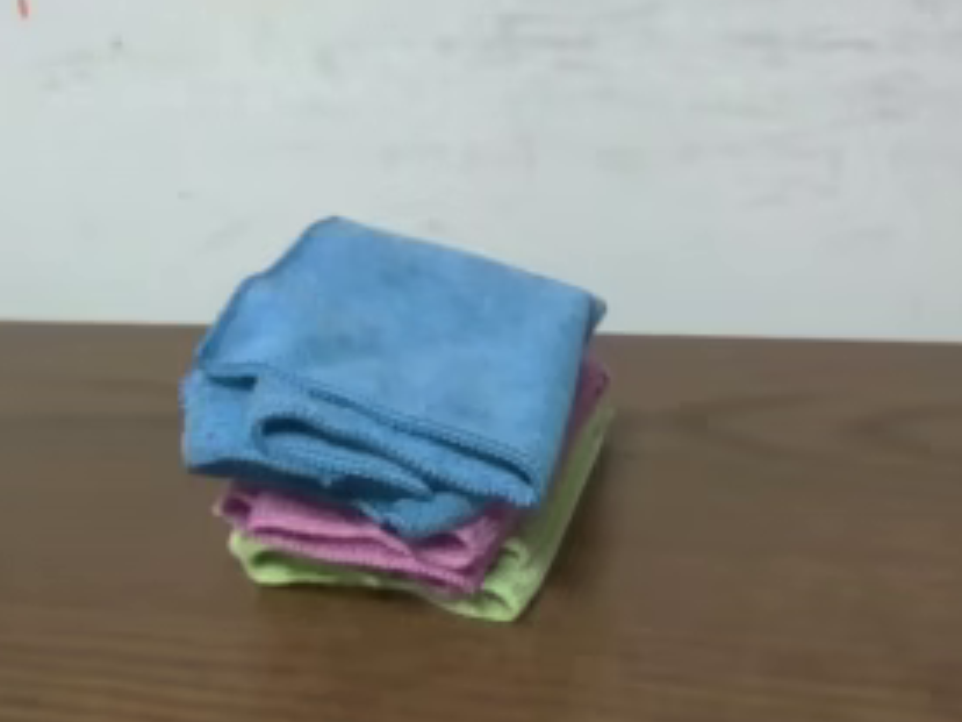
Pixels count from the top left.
relative to the green cloth seen at [280, 566], is the blue cloth seen at [381, 388] down or up in the photo
=> up
Is the gripper opening of 9.4 centimetres too narrow to fit around the blue cloth seen at [381, 388]? Answer yes or no.
=> yes
